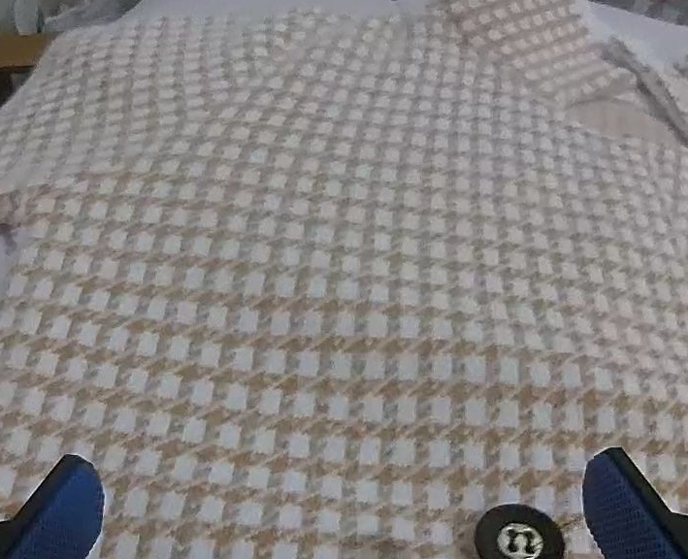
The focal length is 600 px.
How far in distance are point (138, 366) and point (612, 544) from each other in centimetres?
14.6

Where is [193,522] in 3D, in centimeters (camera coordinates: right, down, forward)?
(-4.1, 6.7, 15.1)

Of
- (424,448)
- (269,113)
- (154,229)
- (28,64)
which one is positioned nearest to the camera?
(424,448)

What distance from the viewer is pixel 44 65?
303mm

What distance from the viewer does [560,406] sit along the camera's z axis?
0.586 ft

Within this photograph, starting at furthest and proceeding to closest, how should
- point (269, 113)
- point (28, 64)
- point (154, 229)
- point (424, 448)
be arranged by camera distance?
point (28, 64) > point (269, 113) > point (154, 229) > point (424, 448)

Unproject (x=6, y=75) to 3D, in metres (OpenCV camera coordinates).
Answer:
(-0.631, -0.387, 0.944)

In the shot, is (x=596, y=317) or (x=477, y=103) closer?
(x=596, y=317)

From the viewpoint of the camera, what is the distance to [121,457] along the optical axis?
0.161m

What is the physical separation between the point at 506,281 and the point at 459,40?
7.10 inches

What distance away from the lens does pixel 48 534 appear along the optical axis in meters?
0.083

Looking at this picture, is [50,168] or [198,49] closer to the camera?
[50,168]

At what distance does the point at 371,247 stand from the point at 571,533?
0.122 m

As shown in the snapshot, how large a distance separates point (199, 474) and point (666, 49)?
47.1 centimetres

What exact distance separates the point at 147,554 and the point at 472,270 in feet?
0.483

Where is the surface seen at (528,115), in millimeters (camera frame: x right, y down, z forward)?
(96, -86, 294)

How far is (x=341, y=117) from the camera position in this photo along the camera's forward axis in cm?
27.3

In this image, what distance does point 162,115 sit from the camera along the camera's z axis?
0.264m

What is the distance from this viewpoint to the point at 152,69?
288 millimetres

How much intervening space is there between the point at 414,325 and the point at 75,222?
134 millimetres

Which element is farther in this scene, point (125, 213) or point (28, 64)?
point (28, 64)

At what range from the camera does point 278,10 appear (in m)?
0.377

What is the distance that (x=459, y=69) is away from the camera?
1.017 feet
